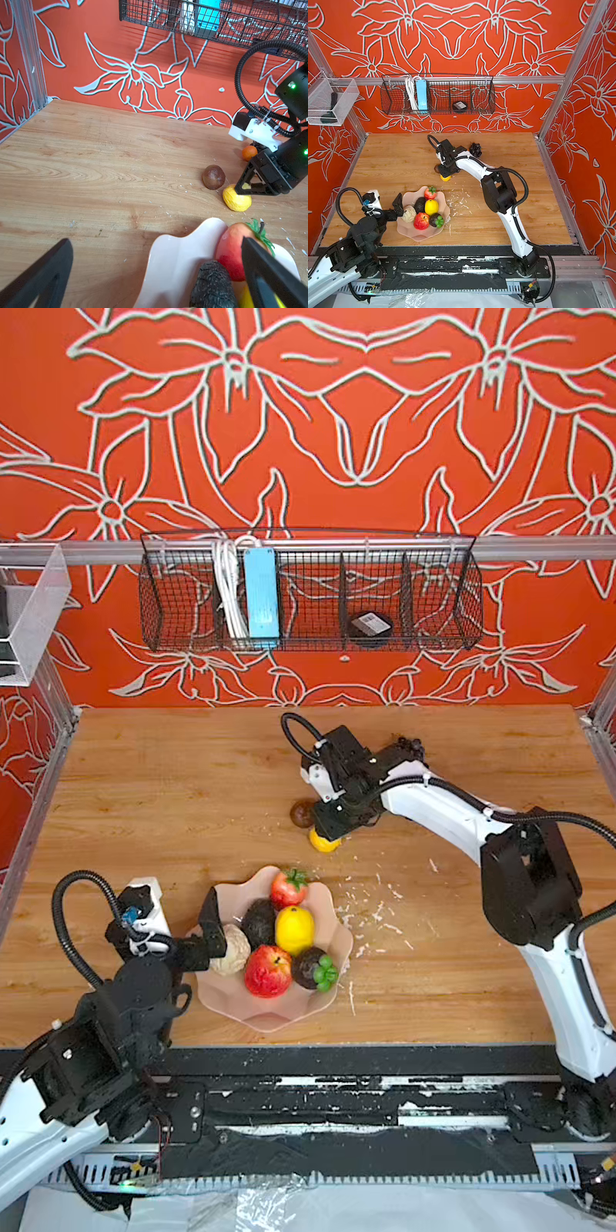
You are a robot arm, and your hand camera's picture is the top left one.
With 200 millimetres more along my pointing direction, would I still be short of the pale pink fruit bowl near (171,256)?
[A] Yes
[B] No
[B] No

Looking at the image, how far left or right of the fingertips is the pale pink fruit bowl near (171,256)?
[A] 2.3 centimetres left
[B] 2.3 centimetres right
[B] 2.3 centimetres right

